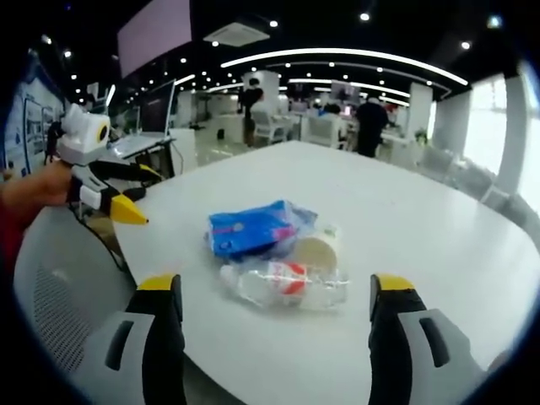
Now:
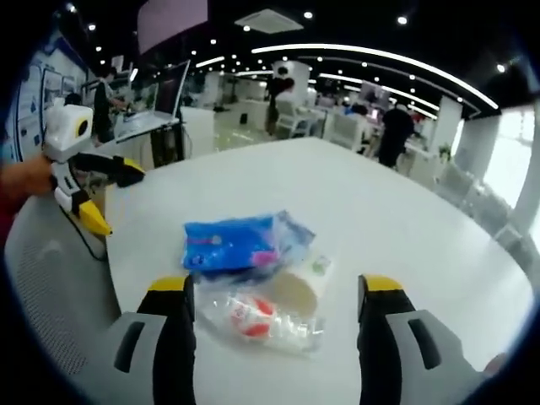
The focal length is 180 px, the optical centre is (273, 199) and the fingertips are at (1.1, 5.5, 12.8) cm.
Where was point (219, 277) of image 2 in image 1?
[246, 258]
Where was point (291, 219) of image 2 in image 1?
[294, 206]
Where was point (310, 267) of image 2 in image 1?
[322, 233]
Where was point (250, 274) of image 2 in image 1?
[270, 253]
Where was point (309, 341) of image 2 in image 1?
[336, 294]
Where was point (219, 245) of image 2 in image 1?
[241, 231]
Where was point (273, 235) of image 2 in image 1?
[286, 215]
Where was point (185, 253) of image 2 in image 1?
[212, 242]
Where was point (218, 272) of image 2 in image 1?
[244, 253]
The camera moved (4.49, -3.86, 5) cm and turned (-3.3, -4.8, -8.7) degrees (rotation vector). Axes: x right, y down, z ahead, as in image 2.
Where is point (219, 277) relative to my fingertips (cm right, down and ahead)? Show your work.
Same point in image 1: (246, 258)
Lens distortion: too large to triangulate
Estimated depth ~ 22.9 cm
Right of the camera ~ -7.7 cm
Down from the camera ~ 11.1 cm
From the fingertips = (right, down, depth) - fingertips = (-7.7, 11.1, 22.9) - (1.1, 5.5, 12.8) = (-8.8, 5.6, 10.1) cm
Would closing now pinch that exact spot? no
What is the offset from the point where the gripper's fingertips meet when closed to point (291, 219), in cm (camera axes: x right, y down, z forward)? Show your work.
Same point in image 1: (294, 206)
Lens distortion: small
With the camera's turn undone = (294, 206) rotated by (3.3, 4.8, 8.7) degrees = (309, 200)
Disparity in y = 200 - 219 = -19 px
Pixels from centre = 200 - 199 = 1 px
Depth = (focal length * move down - pixels from centre * move ahead) / disparity = (180 * (-3.86) - 1 * 5) / (-19) = (-694.8 - 5) / (-19) = -699.8 / (-19) = 36.8 cm
Right of the camera ~ 3.6 cm
Down from the camera ~ 4.3 cm
From the fingertips = (right, down, depth) - fingertips = (3.6, 4.3, 36.8) - (1.1, 5.5, 12.8) = (2.5, -1.2, 24.0) cm
Would closing now pinch that exact spot? no
